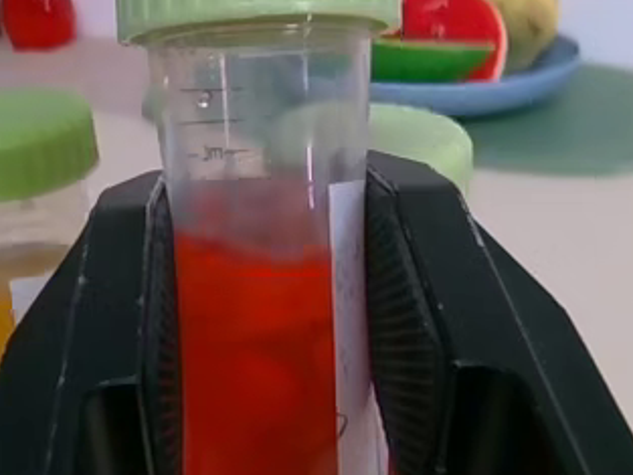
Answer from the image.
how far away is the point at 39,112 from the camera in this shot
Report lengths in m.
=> Approximately 0.151 m.
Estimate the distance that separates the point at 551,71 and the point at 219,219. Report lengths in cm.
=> Approximately 42.3 cm.
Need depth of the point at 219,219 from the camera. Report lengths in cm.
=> Approximately 8.8 cm.
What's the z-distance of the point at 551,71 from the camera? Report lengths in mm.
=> Approximately 475 mm.
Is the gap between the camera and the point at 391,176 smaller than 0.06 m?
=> No.
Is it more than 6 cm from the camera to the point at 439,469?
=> Yes.
